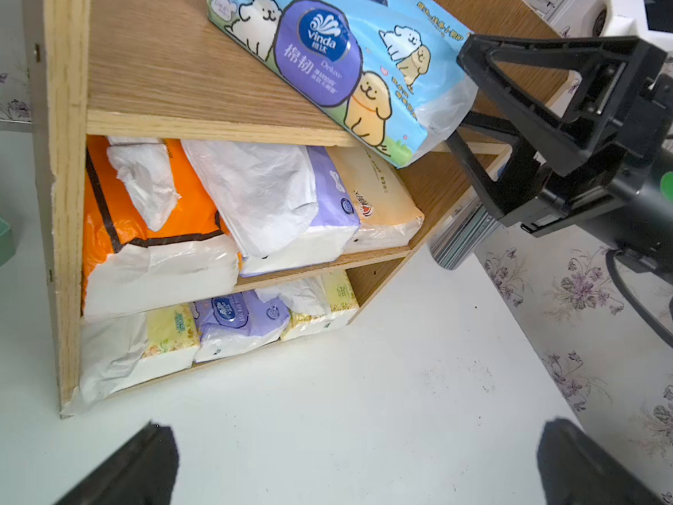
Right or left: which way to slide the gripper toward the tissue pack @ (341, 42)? left
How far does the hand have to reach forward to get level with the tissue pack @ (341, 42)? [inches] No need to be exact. 6 in
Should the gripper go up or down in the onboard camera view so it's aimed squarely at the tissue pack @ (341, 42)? up
